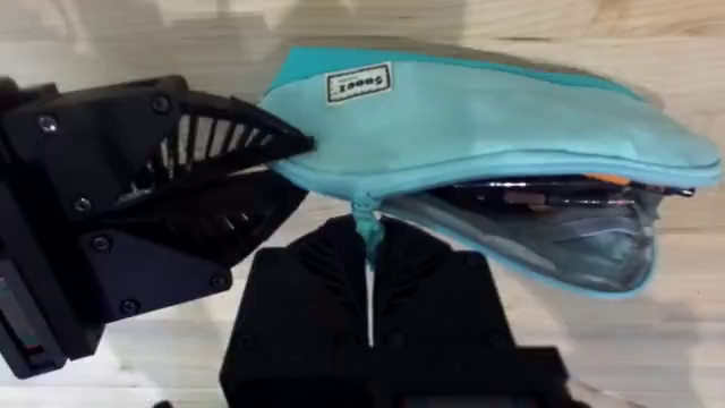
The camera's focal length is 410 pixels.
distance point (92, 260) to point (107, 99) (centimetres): 6.0
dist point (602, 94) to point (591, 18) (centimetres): 4.8
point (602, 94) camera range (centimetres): 21.7
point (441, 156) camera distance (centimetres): 19.1
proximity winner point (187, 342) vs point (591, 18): point (591, 18)
